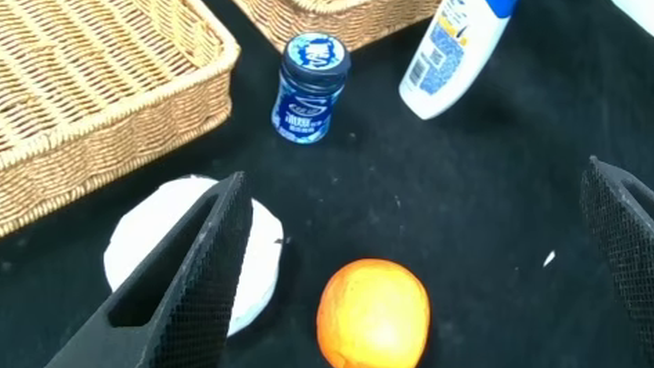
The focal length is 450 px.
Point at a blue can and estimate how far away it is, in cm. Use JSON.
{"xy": [315, 64], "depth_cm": 31.9}
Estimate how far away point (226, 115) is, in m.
0.362
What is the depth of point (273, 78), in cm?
40.6
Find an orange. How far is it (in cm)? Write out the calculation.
Position in the image: (375, 310)
Opposite edges: (319, 311), (428, 329)
Size in pixels = sqrt((428 - 319)^2 + (329 - 311)^2) = 110 px
Actual size: about 6.7 cm
Depth = focal length * actual size / size in pixels = 450 * 6.7 / 110 = 27.4 cm
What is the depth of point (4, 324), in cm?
25.2
